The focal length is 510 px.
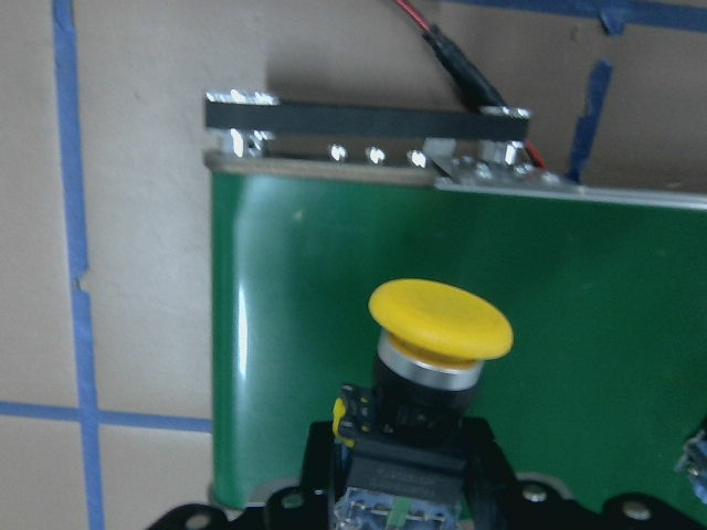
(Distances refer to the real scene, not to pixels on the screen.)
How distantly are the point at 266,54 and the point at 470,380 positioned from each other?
171 mm

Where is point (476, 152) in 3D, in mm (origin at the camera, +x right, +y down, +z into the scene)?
(49, -47, 210)

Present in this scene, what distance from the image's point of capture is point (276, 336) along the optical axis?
0.652ft

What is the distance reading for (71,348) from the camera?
0.922 ft

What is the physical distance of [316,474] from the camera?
125mm

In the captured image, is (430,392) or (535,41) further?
(535,41)

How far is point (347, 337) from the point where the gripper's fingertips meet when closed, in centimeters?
5.2

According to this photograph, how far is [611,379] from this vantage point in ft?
0.677

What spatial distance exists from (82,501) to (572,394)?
29.6 centimetres

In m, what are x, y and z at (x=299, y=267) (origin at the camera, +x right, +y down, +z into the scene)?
(-0.021, 0.000, 0.189)

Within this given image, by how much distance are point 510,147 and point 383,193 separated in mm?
63

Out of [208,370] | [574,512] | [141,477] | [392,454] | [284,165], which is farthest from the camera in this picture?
[141,477]

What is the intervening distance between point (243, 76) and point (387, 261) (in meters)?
0.115

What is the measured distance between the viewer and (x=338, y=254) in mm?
188

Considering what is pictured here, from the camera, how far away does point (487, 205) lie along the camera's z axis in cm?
18.3

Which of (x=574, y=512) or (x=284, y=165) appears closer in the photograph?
(x=574, y=512)

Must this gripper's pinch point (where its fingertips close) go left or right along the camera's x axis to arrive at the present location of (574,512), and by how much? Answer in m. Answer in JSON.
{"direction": "right", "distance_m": 0.034}

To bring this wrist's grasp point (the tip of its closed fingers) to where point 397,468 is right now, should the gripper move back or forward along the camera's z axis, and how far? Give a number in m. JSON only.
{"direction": "back", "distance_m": 0.022}

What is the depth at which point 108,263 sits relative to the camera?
26.5cm

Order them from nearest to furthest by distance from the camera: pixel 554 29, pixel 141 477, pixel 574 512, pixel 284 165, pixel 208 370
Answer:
pixel 574 512, pixel 284 165, pixel 554 29, pixel 208 370, pixel 141 477

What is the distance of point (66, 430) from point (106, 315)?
0.082 metres

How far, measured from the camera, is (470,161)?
202mm

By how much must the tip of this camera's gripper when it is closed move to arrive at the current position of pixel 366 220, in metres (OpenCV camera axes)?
(-0.009, -0.074, 0.024)

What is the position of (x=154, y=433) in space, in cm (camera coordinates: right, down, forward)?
(-11.9, 9.8, 30.1)

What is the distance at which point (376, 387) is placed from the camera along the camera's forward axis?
0.150 meters

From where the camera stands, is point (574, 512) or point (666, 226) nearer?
point (574, 512)

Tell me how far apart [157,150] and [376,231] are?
0.413 feet
